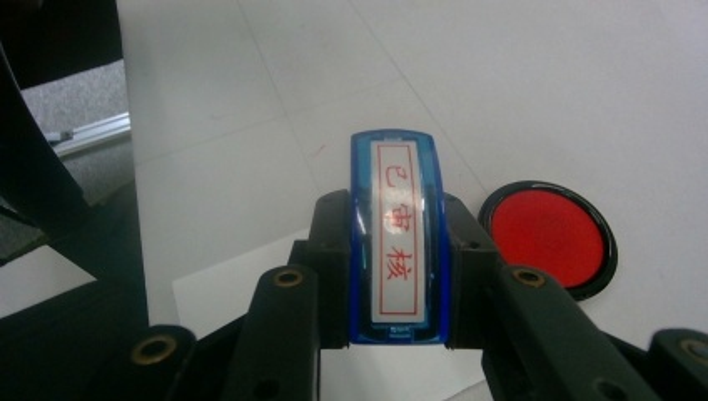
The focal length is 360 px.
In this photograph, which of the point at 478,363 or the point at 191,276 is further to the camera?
the point at 191,276

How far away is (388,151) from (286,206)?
138 millimetres

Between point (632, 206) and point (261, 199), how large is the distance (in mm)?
217

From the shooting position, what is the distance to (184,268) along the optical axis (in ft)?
0.66

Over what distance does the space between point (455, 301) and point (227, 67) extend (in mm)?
274

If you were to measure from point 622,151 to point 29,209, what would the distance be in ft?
1.75

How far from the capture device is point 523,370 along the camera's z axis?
0.06m

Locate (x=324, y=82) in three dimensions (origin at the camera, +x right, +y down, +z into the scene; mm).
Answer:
(-21, -88, 273)

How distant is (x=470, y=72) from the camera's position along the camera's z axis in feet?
0.89

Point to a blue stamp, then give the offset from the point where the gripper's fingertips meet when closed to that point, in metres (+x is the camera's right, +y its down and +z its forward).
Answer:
(398,239), offset (0.001, 0.002, -0.031)

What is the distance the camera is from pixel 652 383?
0.183ft

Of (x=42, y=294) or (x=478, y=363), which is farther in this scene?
(x=42, y=294)

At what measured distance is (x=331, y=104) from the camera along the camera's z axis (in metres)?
0.26

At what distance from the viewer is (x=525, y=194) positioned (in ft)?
0.66

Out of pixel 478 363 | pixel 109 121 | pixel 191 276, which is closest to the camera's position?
pixel 478 363

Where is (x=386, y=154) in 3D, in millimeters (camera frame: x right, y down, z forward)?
(8, -11, 90)

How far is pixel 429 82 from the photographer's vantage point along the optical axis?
0.878ft

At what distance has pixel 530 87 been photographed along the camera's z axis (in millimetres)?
260
